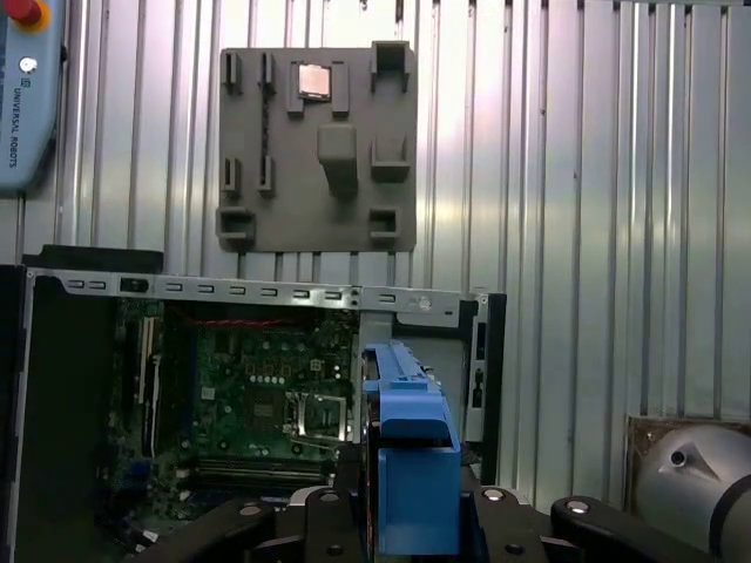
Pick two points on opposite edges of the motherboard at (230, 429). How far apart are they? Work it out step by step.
Actual span ~ 24.9 cm
Endpoints: (105, 423), (350, 435)
Span in pixels = sqrt((350 - 105)**2 + (435 - 423)**2) = 245 px
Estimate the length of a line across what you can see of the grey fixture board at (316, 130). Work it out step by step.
Actual span ~ 21.7 cm
Endpoints: (316, 48), (316, 250)
Span in pixels = 250 - 48 = 202 px
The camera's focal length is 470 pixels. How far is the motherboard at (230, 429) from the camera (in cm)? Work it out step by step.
Depth = focal length * actual span / span in pixels = 470 * 24.9 / 245 = 47.8 cm
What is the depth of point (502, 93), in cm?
50.8
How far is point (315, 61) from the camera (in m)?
0.493
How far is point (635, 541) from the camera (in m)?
0.098
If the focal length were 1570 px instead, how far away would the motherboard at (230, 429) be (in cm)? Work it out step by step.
Depth = focal length * actual span / span in pixels = 1570 * 24.9 / 245 = 159.6 cm
